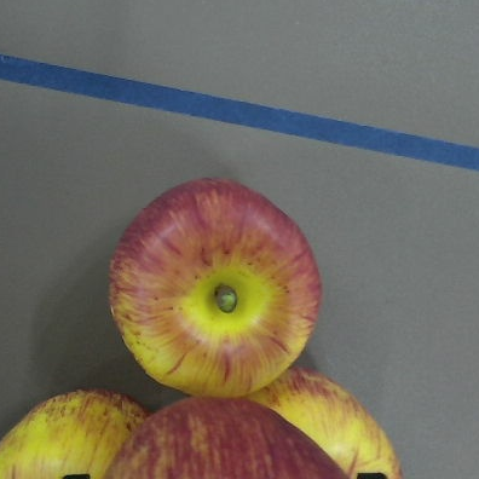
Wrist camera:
Q: I'd like to know the width of the apple @ (215, 290).
A: Maybe 6.3 centimeters.
Q: Tell me how far into the scene the apple @ (215, 290) sits, measured from the camera.
A: I'd say 16.3 centimeters.
